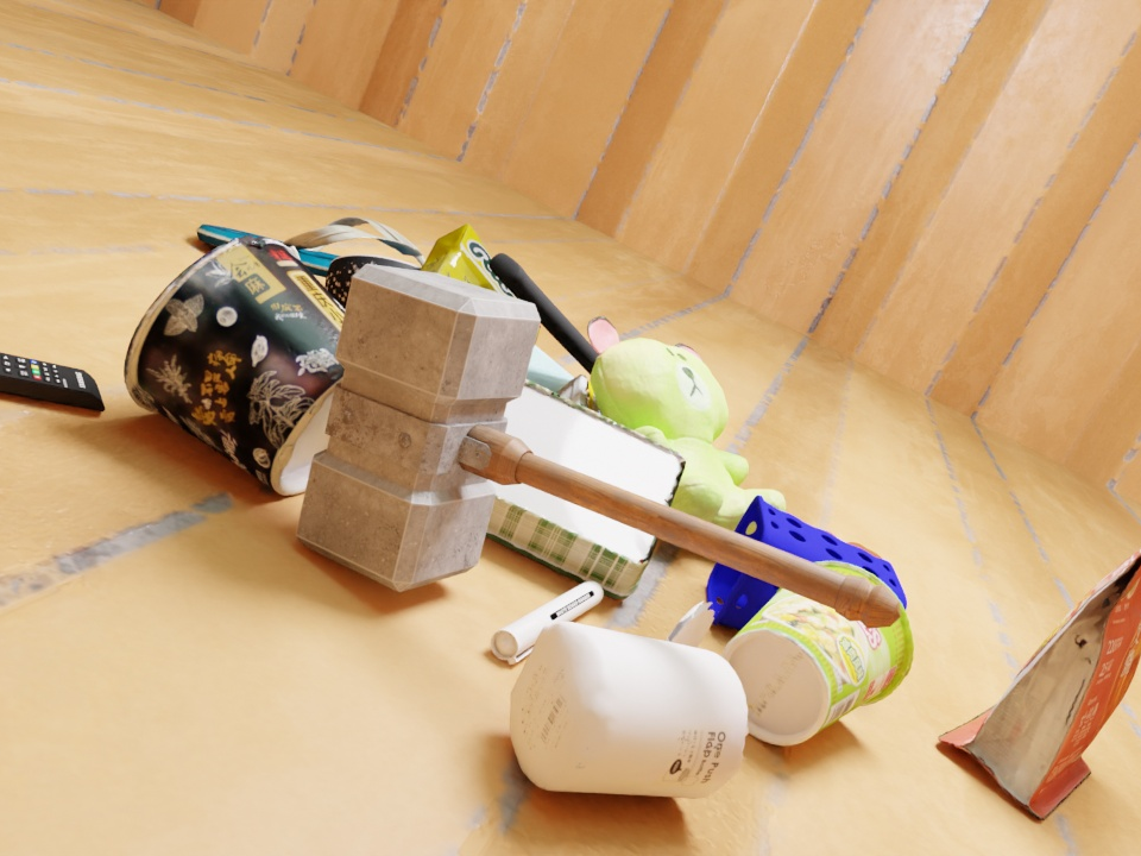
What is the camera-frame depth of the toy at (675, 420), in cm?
91.7
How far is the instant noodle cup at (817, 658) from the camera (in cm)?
67.3
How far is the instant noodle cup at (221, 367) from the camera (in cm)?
66.7
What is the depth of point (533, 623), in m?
0.645
